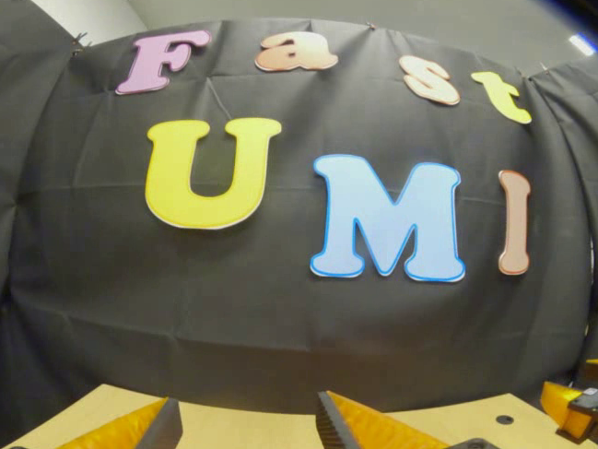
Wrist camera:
> camera to point x=417, y=421 longer than camera to point x=139, y=124?
nope
> What's the distance to point x=157, y=233 from the camera position?
66.9cm
> What's the z-distance of point x=287, y=166 from the camera?
72.1cm
